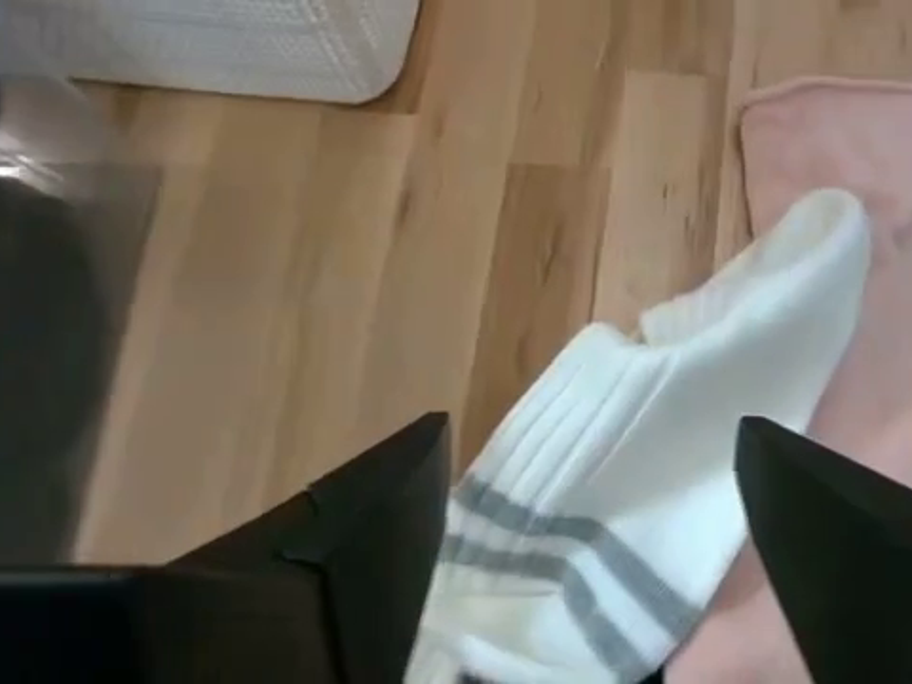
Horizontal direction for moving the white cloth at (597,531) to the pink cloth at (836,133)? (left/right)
Right.

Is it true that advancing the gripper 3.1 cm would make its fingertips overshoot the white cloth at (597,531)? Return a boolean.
False

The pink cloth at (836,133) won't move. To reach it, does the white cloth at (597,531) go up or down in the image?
Up.

